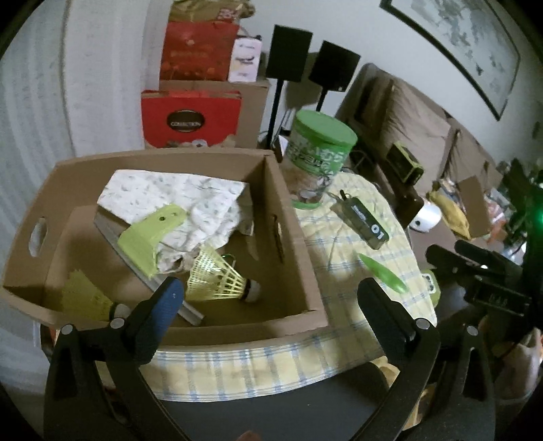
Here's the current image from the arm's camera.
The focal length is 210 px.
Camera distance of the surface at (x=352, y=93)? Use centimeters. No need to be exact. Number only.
96
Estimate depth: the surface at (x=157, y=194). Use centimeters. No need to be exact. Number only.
26
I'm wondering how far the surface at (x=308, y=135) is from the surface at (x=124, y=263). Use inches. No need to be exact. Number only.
12
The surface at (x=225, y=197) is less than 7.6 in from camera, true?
No.
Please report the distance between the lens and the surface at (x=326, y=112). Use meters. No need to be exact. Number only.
1.06
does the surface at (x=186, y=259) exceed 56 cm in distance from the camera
No.
